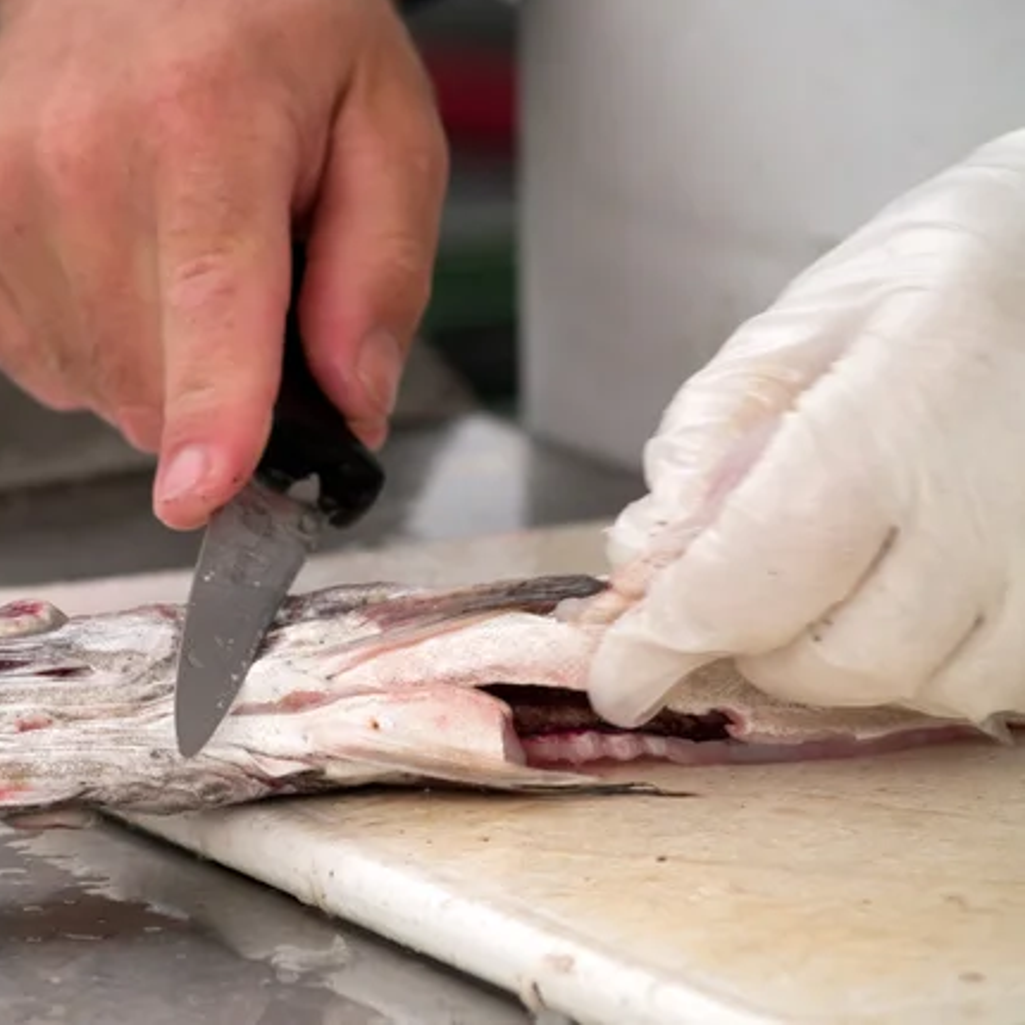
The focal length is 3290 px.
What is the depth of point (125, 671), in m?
0.752
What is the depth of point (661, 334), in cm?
112.5
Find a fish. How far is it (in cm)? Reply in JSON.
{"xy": [303, 709], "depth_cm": 74.3}
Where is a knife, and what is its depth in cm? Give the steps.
Position in the image: (268, 535)
Endpoints: (182, 754), (301, 249)
Apparent size = sqrt((301 - 182)^2 + (754 - 249)^2) = 519 px
Actual size: about 12.6 cm
Distance = focal length * actual size / apparent size = 3290 * 12.6 / 519 = 79.9 cm
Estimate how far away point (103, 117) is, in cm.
87.1
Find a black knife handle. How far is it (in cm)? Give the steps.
Position in the image: (315, 432)
Endpoints: (292, 246), (342, 527)
Apparent size = sqrt((342 - 292)^2 + (527 - 246)^2) = 285 px
Actual size: about 7.4 cm
Distance = focal length * actual size / apparent size = 3290 * 7.4 / 285 = 85.4 cm
